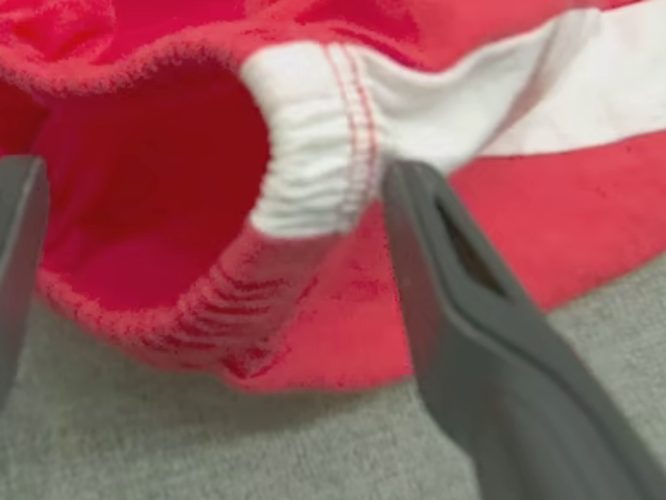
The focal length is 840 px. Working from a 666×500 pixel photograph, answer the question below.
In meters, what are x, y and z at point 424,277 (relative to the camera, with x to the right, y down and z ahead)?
(0.009, 0.003, 0.092)

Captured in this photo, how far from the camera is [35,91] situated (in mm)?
116

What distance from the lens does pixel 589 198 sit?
0.656 feet

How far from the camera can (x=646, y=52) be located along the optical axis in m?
0.228

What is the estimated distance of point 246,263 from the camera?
0.329 feet

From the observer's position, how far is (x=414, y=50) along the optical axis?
110 mm

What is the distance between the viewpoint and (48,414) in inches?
5.14

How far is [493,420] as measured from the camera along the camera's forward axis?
8.2 centimetres

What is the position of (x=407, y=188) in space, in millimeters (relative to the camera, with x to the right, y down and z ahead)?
(8, -7, 100)

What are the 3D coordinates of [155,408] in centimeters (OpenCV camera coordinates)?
(-2.9, 2.6, 14.0)

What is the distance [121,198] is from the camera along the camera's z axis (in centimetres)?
13.0

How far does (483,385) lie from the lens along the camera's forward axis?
3.29 inches
